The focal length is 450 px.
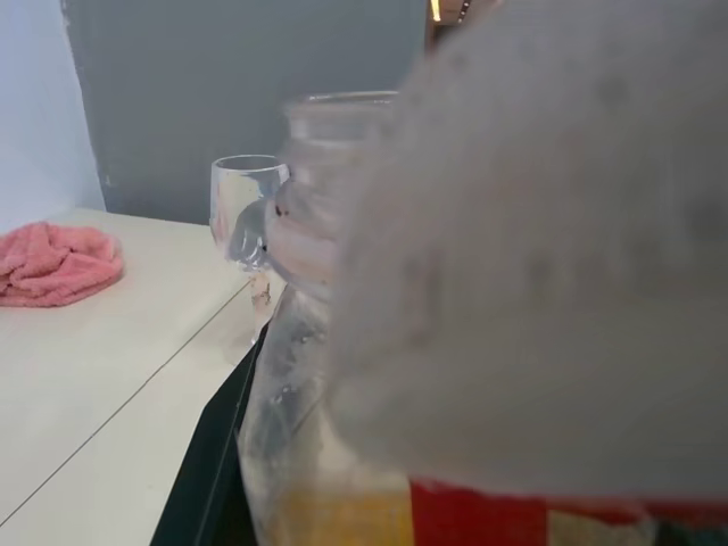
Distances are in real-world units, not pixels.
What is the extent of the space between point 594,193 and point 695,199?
0.055 ft

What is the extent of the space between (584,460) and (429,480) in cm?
2.3

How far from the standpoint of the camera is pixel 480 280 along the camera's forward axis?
91 millimetres

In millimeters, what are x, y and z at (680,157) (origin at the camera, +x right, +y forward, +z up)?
(59, 83, 22)

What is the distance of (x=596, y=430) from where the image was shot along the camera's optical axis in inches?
2.63

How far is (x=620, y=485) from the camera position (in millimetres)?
64

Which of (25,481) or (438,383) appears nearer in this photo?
(438,383)

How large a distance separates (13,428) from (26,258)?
0.232 metres

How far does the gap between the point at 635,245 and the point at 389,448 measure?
58 millimetres

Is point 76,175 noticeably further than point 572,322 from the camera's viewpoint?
Yes

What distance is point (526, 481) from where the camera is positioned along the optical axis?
67 millimetres

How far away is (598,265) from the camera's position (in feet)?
0.273

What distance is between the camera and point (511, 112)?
0.105 metres

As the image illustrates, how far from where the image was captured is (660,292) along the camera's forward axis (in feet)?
0.256

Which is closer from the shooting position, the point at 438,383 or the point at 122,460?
the point at 438,383

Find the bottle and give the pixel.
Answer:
(290,375)

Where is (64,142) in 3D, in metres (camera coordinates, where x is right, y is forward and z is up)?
(-0.485, 0.712, 0.215)

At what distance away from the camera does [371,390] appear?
0.270ft
